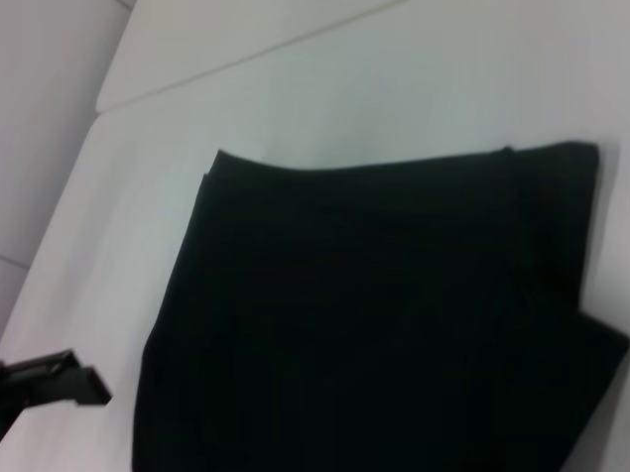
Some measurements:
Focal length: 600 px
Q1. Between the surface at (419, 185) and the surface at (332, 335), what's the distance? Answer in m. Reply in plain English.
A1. 0.098 m

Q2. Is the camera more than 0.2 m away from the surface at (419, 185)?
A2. yes

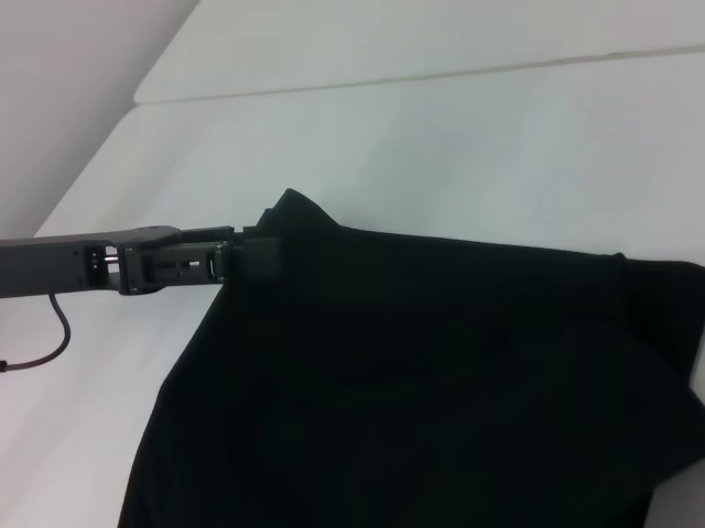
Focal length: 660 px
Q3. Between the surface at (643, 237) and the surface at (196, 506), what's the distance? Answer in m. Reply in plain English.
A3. 0.253 m

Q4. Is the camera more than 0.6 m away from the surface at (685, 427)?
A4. no

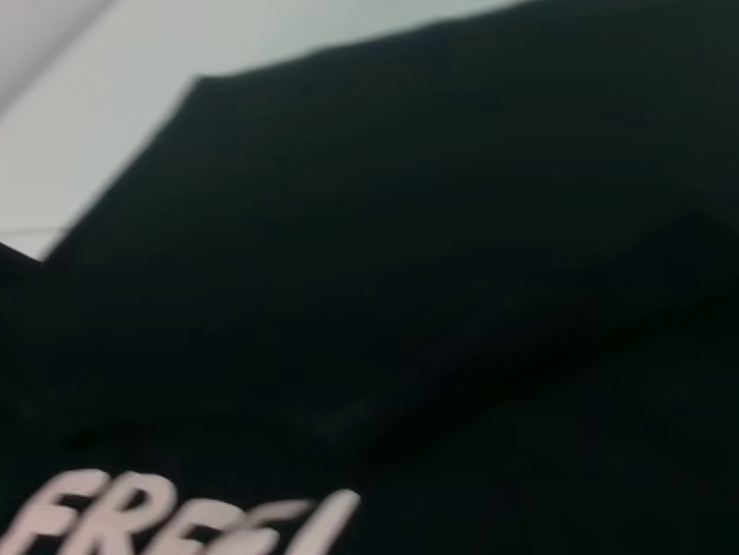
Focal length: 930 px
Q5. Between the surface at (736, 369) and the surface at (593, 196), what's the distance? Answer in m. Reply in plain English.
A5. 0.126 m

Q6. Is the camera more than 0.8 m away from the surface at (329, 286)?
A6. no

